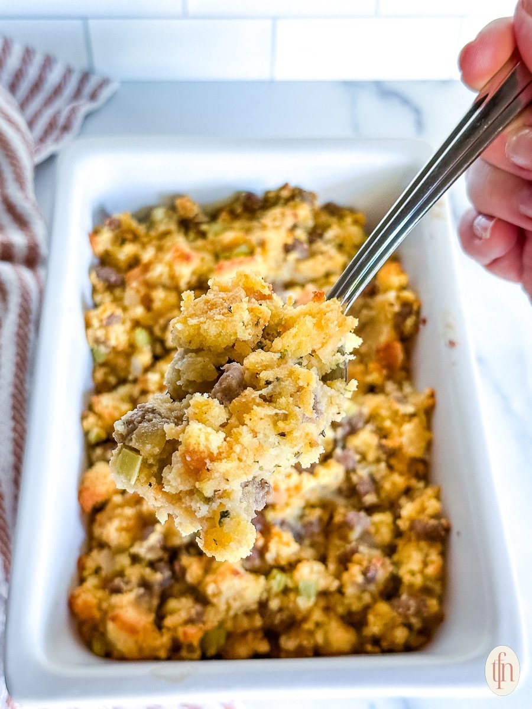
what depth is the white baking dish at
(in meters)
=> 0.596
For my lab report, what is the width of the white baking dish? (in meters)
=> 0.247
